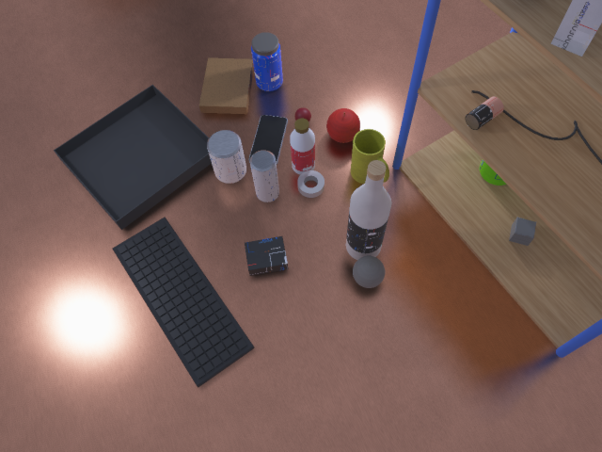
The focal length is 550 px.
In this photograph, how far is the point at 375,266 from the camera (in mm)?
1089

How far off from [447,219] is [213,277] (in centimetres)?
51.5

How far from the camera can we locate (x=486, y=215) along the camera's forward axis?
1194 millimetres

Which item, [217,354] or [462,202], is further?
[462,202]

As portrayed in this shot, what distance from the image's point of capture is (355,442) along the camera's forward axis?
1.001 meters

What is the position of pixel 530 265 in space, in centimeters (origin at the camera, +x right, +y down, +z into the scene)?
(47.6, 8.1, 113.9)

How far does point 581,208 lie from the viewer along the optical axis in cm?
90.1

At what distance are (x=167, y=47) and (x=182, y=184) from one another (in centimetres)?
43.5

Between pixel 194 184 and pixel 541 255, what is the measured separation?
2.531 ft

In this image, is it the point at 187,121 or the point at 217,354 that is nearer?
the point at 217,354

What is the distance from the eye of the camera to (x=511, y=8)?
0.749 m

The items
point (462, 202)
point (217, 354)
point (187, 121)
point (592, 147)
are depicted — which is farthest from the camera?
point (187, 121)

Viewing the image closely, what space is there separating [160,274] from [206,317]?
0.456ft

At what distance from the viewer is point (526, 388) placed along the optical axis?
1.035 metres

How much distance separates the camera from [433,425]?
101.0 centimetres

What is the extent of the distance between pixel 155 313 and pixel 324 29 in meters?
0.867

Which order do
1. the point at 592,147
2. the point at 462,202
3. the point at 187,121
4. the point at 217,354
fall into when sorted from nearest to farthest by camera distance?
1. the point at 592,147
2. the point at 217,354
3. the point at 462,202
4. the point at 187,121

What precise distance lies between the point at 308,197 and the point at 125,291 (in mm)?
442

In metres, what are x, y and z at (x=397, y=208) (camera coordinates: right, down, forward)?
(0.214, -0.039, 1.219)

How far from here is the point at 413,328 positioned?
1.094 m

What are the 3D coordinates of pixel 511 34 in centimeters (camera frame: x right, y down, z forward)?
(41.3, -37.6, 108.1)

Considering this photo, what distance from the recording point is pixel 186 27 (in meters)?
1.491

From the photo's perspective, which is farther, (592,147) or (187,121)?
(187,121)
